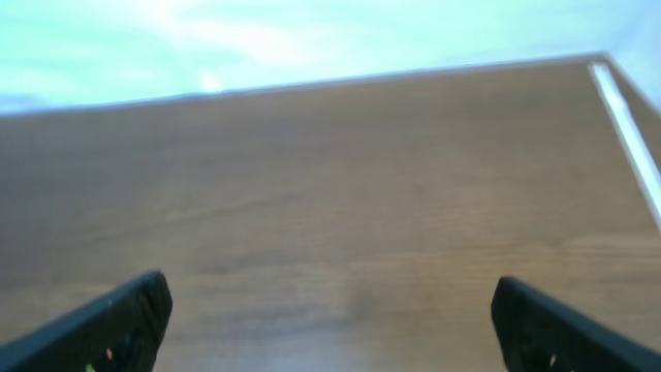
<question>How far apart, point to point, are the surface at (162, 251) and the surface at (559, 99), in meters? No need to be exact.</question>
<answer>around 0.69 meters</answer>
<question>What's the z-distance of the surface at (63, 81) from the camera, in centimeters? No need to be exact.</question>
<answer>around 64 centimeters</answer>
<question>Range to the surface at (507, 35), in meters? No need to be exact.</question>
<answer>around 0.62 meters</answer>
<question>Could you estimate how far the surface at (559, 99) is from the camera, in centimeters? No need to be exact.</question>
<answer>around 58 centimeters</answer>
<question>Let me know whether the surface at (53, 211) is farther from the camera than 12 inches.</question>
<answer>yes</answer>
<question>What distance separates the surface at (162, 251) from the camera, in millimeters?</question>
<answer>around 480 millimeters</answer>
